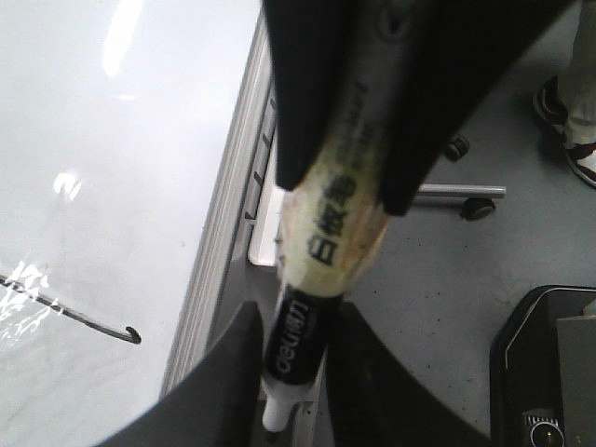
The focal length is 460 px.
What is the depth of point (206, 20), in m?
0.292
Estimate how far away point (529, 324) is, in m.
0.852
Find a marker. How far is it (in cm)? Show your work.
Position in the image: (333, 223)
Opposite edges: (282, 207), (387, 223)
Span in the image = sqrt((387 - 282)**2 + (223 - 207)**2) = 106 px
Real span ~ 2.2 cm
Depth = focal length * real span / span in the image = 460 * 2.2 / 106 = 9.5 cm
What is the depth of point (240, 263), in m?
0.392
